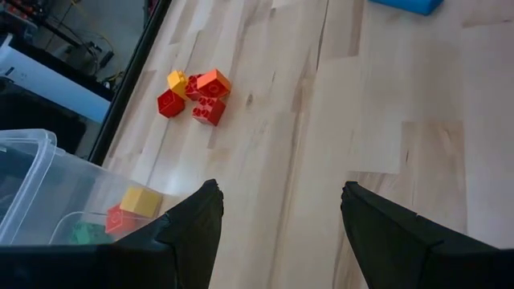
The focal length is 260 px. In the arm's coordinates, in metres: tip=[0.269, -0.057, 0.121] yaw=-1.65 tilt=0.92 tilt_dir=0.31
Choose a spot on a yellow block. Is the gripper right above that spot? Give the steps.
Yellow block: at (141, 200)
Going straight down, the gripper lands at: (344, 236)
Error right in the picture ≈ -0.232 m
Error up in the picture ≈ 0.055 m
Picture right, in the arm's axes = (cos(yaw), sin(yaw)) = (cos(-1.65), sin(-1.65)) = (-0.079, -0.997)
Picture up, in the arm's axes = (-sin(yaw), cos(yaw)) = (0.997, -0.079)
Move = error right × picture right + error up × picture up = -0.232 × (-0.079, -0.997) + 0.055 × (0.997, -0.079) = (0.073, 0.227) m
Target = tip + move = (0.269, -0.057) + (0.073, 0.227) = (0.342, 0.170) m
Length of the move = √(0.073² + 0.227²) = 0.238 m
Lined up (within 0.02 m)? 0.238 ≥ 0.02, so no
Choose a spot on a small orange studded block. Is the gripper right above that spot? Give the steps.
Small orange studded block: at (214, 87)
Going straight down, the gripper lands at: (344, 236)
Error right in the picture ≈ -0.134 m
Error up in the picture ≈ 0.194 m
Picture right, in the arm's axes = (cos(yaw), sin(yaw)) = (cos(-1.65), sin(-1.65)) = (-0.079, -0.997)
Picture up, in the arm's axes = (-sin(yaw), cos(yaw)) = (0.997, -0.079)
Move = error right × picture right + error up × picture up = -0.134 × (-0.079, -0.997) + 0.194 × (0.997, -0.079) = (0.204, 0.118) m
Target = tip + move = (0.269, -0.057) + (0.204, 0.118) = (0.473, 0.061) m
Length of the move = √(0.204² + 0.118²) = 0.236 m
Lined up (within 0.02 m)? 0.236 ≥ 0.02, so no
